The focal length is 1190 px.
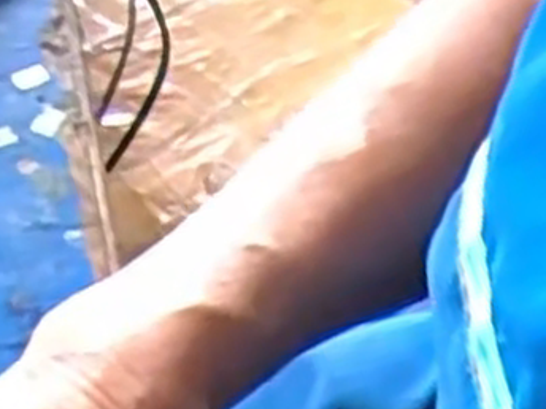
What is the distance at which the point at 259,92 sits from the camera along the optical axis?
0.698m

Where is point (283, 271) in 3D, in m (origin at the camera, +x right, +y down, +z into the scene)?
(0.002, 0.017, 0.315)

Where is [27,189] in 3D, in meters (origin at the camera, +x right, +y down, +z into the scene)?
(-0.078, -0.005, 0.375)

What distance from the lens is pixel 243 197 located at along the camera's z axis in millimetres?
343

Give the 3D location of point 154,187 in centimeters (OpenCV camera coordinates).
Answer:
(-6.5, -0.9, 65.8)

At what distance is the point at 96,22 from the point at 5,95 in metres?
0.342

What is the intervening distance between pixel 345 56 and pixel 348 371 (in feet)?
1.125

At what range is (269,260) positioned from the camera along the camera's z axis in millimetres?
313

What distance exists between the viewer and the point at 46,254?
36.0 cm

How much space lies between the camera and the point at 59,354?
0.297 meters

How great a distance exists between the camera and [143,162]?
667 mm

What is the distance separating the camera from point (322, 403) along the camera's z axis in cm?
39.6

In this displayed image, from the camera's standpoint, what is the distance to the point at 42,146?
38.5 centimetres

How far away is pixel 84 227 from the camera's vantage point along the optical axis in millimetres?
367

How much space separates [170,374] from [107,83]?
0.441 metres
